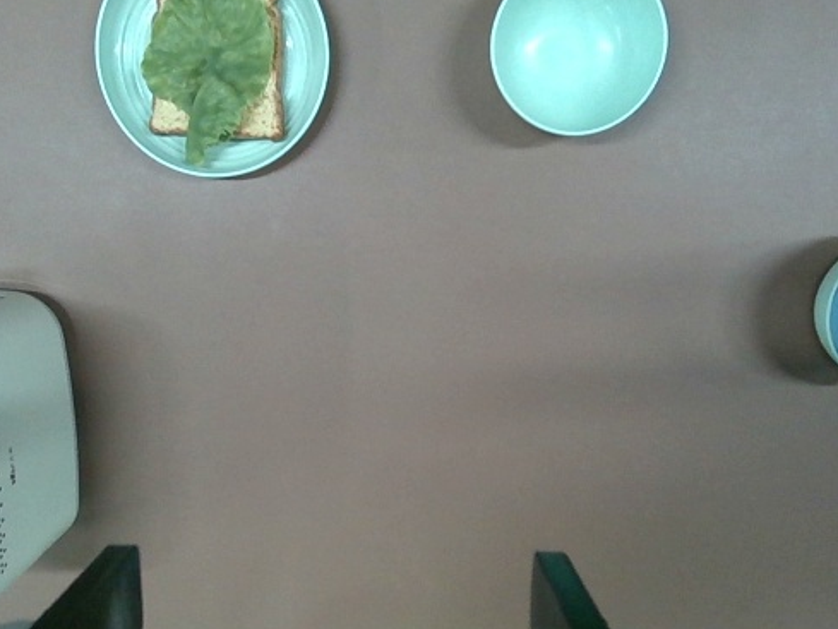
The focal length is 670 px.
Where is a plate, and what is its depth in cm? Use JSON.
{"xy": [124, 28], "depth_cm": 56.3}
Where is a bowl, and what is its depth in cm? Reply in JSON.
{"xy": [581, 24], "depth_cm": 54.3}
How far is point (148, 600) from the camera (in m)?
0.69
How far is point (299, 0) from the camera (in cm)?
54.9
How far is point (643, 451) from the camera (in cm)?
62.5
